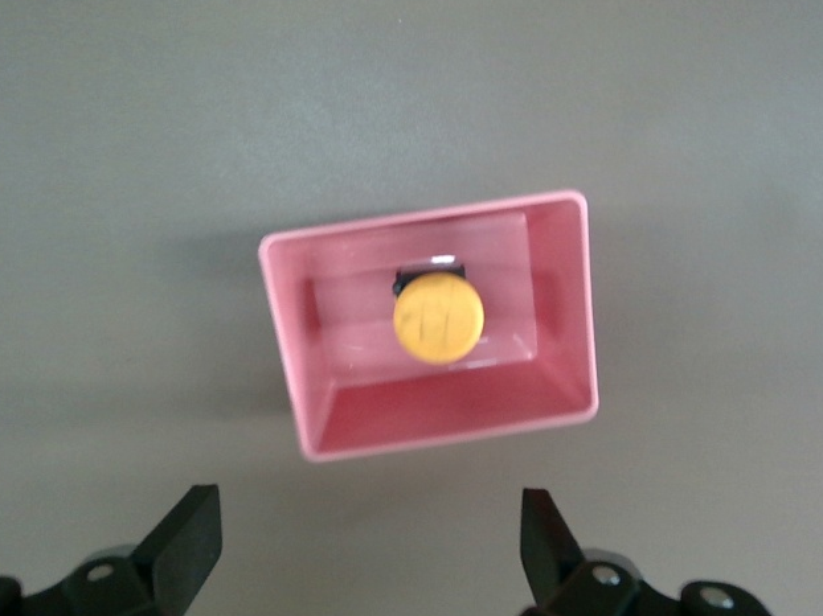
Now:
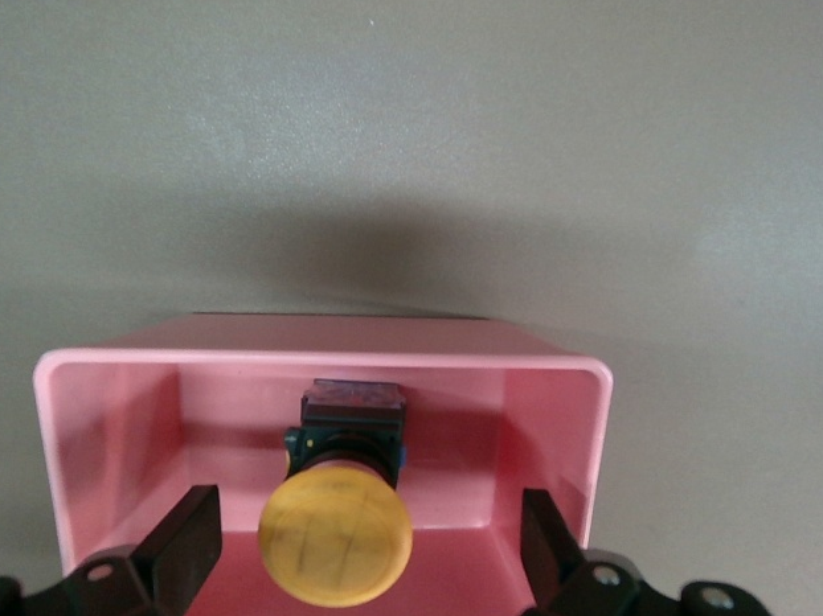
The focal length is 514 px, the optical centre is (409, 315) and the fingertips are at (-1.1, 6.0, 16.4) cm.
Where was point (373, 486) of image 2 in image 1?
[455, 279]
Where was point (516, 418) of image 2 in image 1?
[540, 267]
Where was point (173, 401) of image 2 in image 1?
[312, 295]
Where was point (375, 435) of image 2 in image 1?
[448, 269]
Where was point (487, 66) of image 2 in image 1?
[480, 33]
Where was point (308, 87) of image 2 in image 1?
[366, 71]
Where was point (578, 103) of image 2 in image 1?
[546, 45]
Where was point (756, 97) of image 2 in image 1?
[671, 16]
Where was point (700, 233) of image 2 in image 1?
[650, 118]
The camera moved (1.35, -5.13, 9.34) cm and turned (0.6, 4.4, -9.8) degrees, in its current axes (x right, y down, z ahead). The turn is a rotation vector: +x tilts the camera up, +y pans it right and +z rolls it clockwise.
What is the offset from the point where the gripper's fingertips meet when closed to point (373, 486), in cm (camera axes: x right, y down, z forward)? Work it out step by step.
Match in image 1: (455, 279)
Lens distortion: small
Corrected for the turn = (455, 279) rotated by (-0.6, -4.4, 9.8) degrees = (421, 289)
Disparity in y = 289 − 486 = -197 px
Pixels from centre = 289 − 315 = -26 px
Depth = (focal length × move down − pixels from centre × move ahead) ÷ disparity = (514 × (-5.13) − (-26) × 9.34) ÷ (-197) = (-2636.82 − (-242.84)) ÷ (-197) = -2393.98 ÷ (-197) = 12.2 cm
Right of the camera = (x − centre x) × depth ÷ focal length = (373 − 409) × 12.2 ÷ 514 = -0.9 cm
Down from the camera = (y − centre y) × depth ÷ focal length = (486 − 315) × 12.2 ÷ 514 = 4.1 cm
Offset = (right, down, depth) − fingertips = (-0.9, 4.1, 12.2) − (-1.1, 6.0, 16.4) = (0.2, -1.9, -4.2) cm
Would closing now pinch that exact spot? no
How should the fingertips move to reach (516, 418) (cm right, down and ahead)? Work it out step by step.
Match in image 1: (540, 267)
Lens distortion: small
Corrected for the turn = (540, 267) rotated by (-0.6, -4.4, 9.8) degrees = (504, 292)
Disparity in y = 292 − 418 = -126 px
Pixels from centre = 292 − 315 = -23 px
Depth = (focal length × move down − pixels from centre × move ahead) ÷ disparity = (514 × (-5.13) − (-23) × 9.34) ÷ (-126) = (-2636.82 − (-214.82)) ÷ (-126) = -2422 ÷ (-126) = 19.2 cm
Right of the camera = (x − centre x) × depth ÷ focal length = (516 − 409) × 19.2 ÷ 514 = 4.0 cm
Down from the camera = (y − centre y) × depth ÷ focal length = (418 − 315) × 19.2 ÷ 514 = 3.8 cm
Offset = (right, down, depth) − fingertips = (4.0, 3.8, 19.2) − (-1.1, 6.0, 16.4) = (5.1, -2.2, 2.8) cm
Would closing now pinch that exact spot? no
